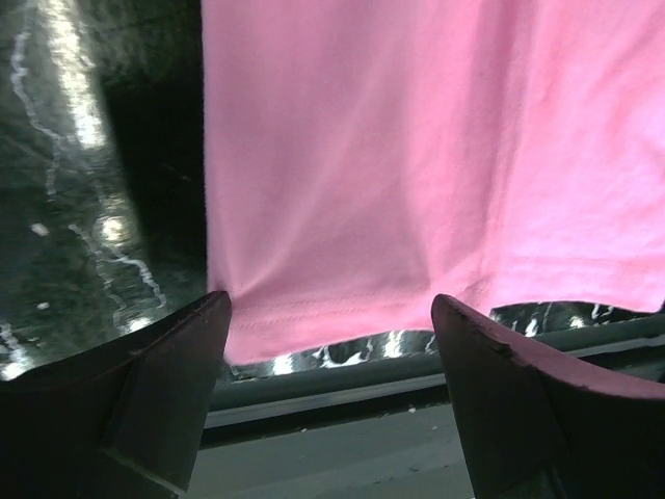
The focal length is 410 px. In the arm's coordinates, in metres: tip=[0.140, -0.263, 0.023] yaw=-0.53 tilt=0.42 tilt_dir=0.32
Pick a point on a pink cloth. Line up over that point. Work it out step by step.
Pink cloth: pixel (407, 151)
Going straight down, the gripper lands at: (321, 288)
Error right in the picture ≈ 0.032 m
Error up in the picture ≈ 0.051 m
Picture right, in the arm's axes = (cos(yaw), sin(yaw)) = (cos(-0.53), sin(-0.53)) = (0.863, -0.506)
Picture up, in the arm's axes = (-sin(yaw), cos(yaw)) = (0.506, 0.863)
Move = error right × picture right + error up × picture up = 0.032 × (0.863, -0.506) + 0.051 × (0.506, 0.863) = (0.053, 0.028) m
Goal = tip + move = (0.140, -0.263) + (0.053, 0.028) = (0.193, -0.235) m
Length of the move = √(0.053² + 0.028²) = 0.060 m
Lined up already (within 0.02 m)? 0.060 ≥ 0.02, so no
